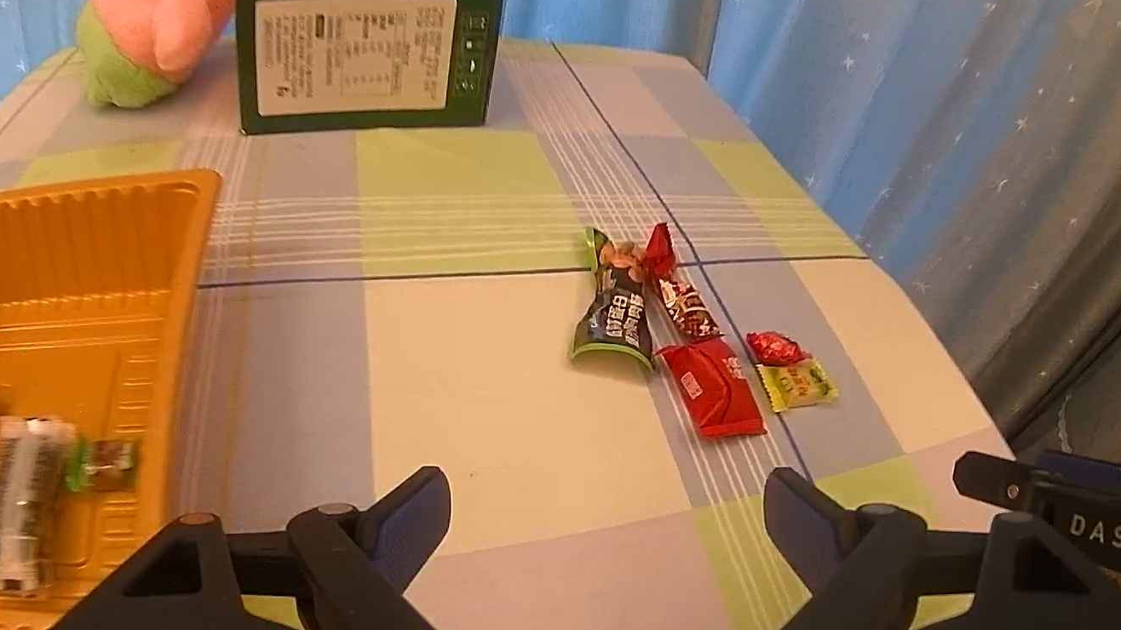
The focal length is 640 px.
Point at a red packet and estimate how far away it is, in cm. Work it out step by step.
Pixel: (708, 374)
Opposite edges: (691, 344), (737, 435)
Span in the image = sqrt((737 - 691)**2 + (435 - 344)**2) = 102 px
Physical span ~ 5.5 cm
Depth = focal length * physical span / span in the image = 640 * 5.5 / 102 = 34.5 cm
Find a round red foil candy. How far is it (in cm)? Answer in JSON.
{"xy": [769, 347], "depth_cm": 36.6}
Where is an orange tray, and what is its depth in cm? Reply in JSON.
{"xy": [69, 286], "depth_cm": 27.5}
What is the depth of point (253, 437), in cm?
26.5
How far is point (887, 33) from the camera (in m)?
0.724
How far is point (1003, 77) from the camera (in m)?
0.787
